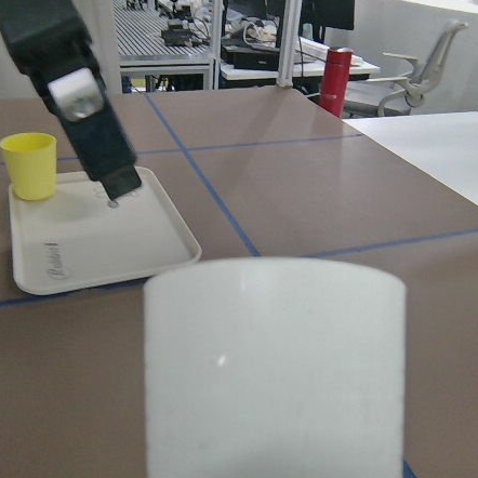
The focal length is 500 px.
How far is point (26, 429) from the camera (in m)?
0.410
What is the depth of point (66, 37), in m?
0.283
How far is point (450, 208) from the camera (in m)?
0.789
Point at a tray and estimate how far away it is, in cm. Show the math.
Location: (74, 242)
Edges: (12, 241), (177, 212)
Apparent size = √((177 - 12)² + (241 - 212)²) = 168 px
Actual size ≈ 22.2 cm
Distance = focal length · actual size / apparent size = 500 · 22.2 / 168 = 66.1 cm
